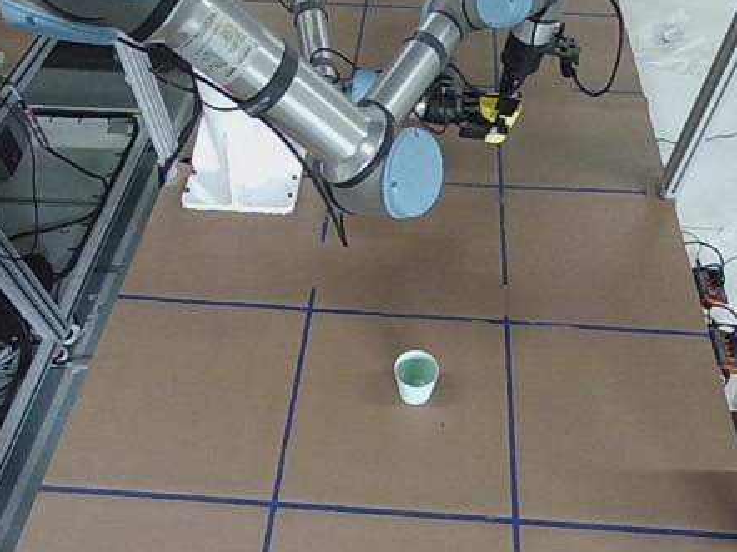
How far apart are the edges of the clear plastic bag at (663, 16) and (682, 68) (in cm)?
20.8
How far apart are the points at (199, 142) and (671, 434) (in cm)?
117.0
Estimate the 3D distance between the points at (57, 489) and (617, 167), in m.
1.379
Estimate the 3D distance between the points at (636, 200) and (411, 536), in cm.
94.8
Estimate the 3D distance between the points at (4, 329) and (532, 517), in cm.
186.5
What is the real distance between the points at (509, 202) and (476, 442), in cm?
62.4
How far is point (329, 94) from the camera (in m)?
0.738
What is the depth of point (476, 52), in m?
1.782
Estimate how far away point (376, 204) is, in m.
0.835
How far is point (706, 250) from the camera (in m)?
1.481
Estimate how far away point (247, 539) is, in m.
0.988
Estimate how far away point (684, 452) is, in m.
1.073
